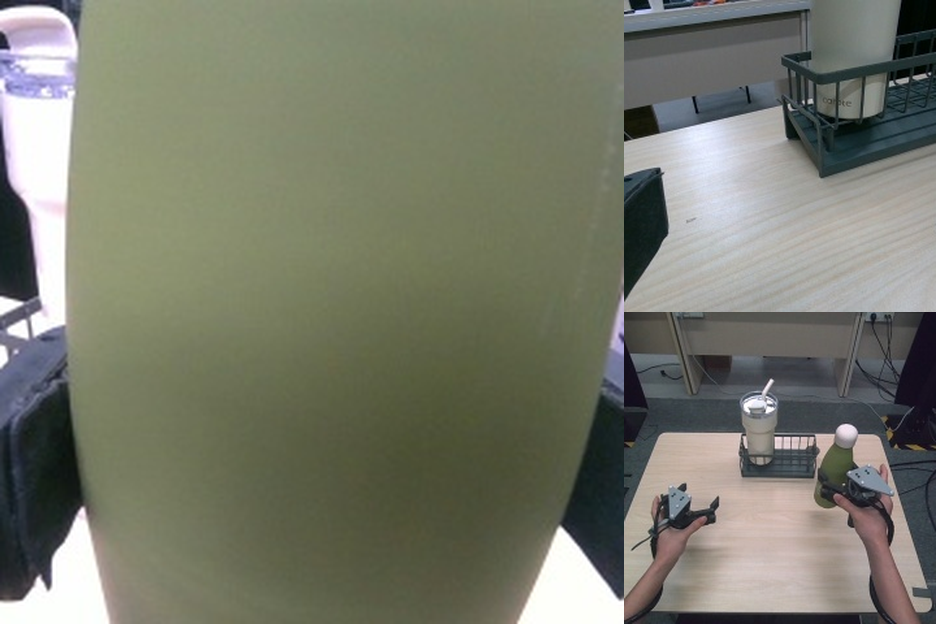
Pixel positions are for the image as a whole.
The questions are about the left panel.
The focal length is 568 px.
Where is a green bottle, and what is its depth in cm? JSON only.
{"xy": [355, 299], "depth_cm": 5.3}
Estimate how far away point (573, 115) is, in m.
0.049
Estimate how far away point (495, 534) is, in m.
0.063
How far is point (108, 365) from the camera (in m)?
0.063
